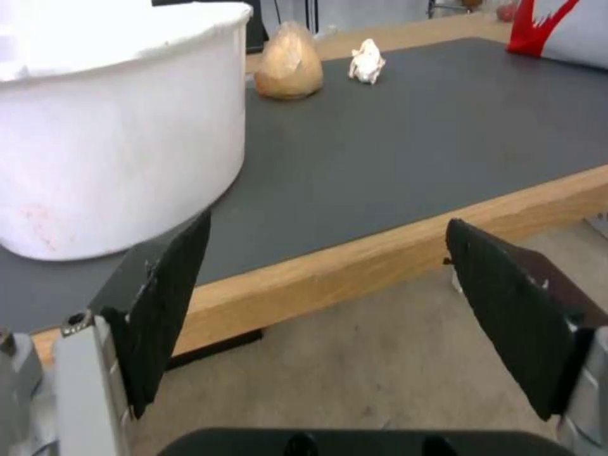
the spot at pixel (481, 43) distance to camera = 55 centimetres
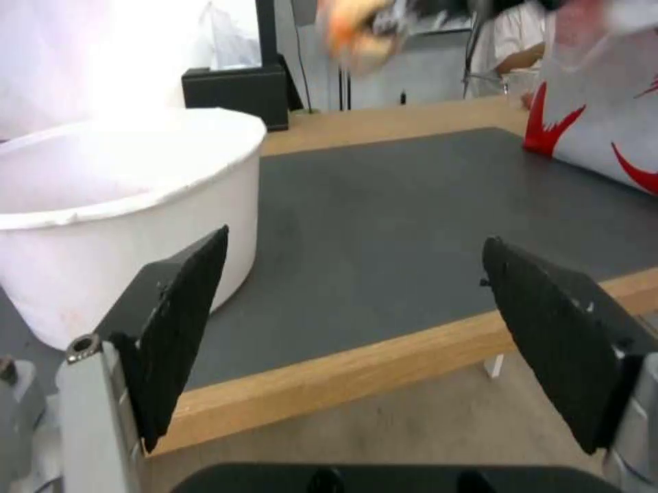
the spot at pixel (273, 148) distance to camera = 61 centimetres
